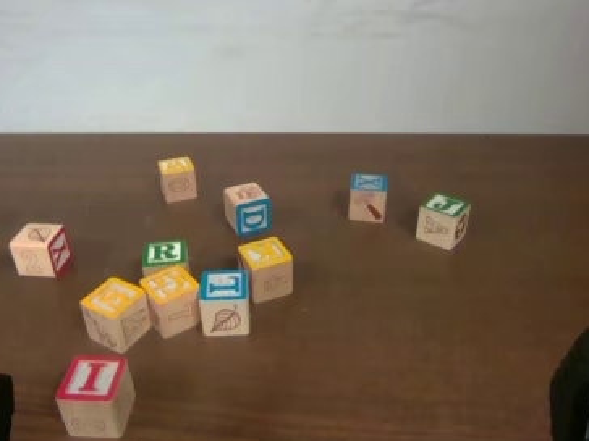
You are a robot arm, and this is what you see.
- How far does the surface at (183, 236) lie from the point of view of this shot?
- 44.2 cm
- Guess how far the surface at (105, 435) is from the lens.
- 27.8 cm
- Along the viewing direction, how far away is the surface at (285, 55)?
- 57.7 cm
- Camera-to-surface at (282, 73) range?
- 58.8 cm
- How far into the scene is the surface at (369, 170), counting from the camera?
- 54.4 cm
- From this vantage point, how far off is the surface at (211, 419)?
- 29.1 cm
